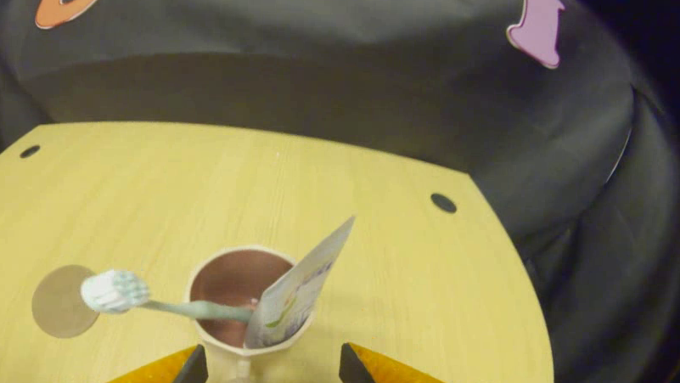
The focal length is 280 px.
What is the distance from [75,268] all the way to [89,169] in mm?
233

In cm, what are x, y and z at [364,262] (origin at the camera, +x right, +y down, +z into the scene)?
(3.0, 9.1, 30.3)

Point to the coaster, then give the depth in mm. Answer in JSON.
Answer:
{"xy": [63, 312], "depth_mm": 133}

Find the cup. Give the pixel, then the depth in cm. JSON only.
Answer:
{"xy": [235, 278], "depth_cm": 18.5}

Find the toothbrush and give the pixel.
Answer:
[115,291]

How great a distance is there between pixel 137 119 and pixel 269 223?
0.416m

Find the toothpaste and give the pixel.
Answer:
[299, 288]

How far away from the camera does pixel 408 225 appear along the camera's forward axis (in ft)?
1.255

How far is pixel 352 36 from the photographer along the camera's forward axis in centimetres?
38.9

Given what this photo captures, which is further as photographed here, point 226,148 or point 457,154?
point 457,154

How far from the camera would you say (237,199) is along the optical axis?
1.113 ft

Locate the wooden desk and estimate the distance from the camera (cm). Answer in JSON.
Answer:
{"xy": [378, 256], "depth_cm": 31.6}

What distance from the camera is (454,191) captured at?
20.40 inches

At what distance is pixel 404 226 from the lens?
37.8 centimetres

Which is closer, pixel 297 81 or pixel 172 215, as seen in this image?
pixel 172 215

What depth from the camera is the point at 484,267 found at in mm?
354

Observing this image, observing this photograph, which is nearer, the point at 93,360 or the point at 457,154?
the point at 93,360

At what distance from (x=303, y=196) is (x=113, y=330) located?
0.302 metres

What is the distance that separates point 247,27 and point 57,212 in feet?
1.473

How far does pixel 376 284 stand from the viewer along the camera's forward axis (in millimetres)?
281

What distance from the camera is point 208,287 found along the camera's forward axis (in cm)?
16.6

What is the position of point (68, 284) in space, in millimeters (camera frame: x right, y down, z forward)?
(-280, 100, 160)
